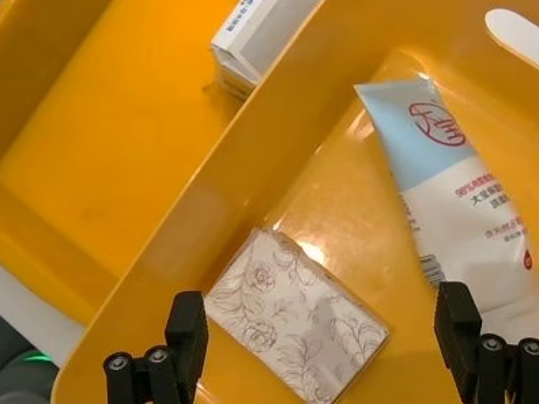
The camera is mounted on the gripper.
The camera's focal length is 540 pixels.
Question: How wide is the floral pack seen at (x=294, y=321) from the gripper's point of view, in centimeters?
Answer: Just about 6.5 centimeters.

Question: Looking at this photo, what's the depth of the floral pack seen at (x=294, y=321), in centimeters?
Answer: 31.6 centimeters or so.

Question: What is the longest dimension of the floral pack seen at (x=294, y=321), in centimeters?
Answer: Probably 10.0 centimeters.

